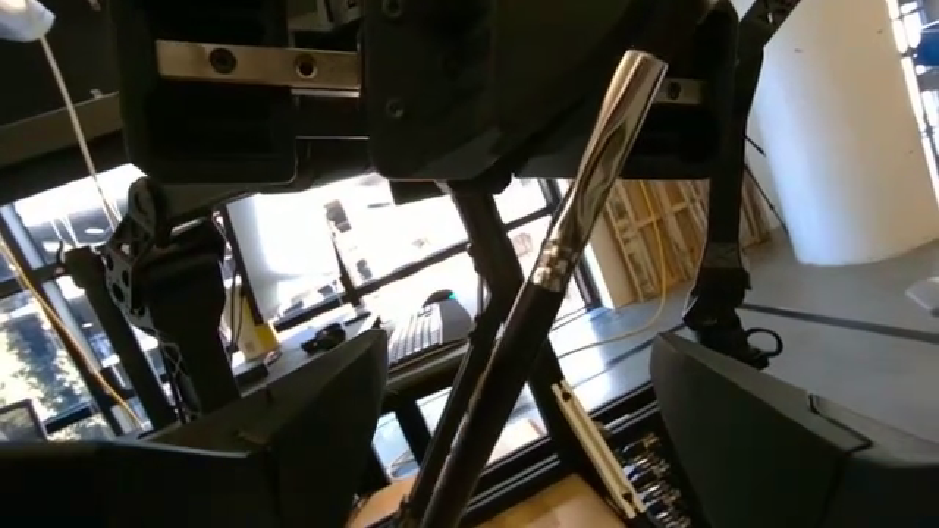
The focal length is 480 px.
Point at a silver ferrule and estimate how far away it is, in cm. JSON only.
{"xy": [640, 71], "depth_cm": 7.6}
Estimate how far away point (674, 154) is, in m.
0.179
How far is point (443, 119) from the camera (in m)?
0.124
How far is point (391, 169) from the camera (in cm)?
12.7
